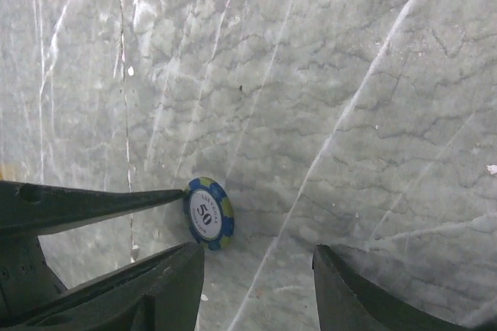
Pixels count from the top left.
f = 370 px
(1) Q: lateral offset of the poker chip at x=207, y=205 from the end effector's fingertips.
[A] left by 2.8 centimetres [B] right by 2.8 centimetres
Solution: A
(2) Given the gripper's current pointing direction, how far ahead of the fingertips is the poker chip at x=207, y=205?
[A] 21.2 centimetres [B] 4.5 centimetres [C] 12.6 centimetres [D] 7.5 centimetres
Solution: B
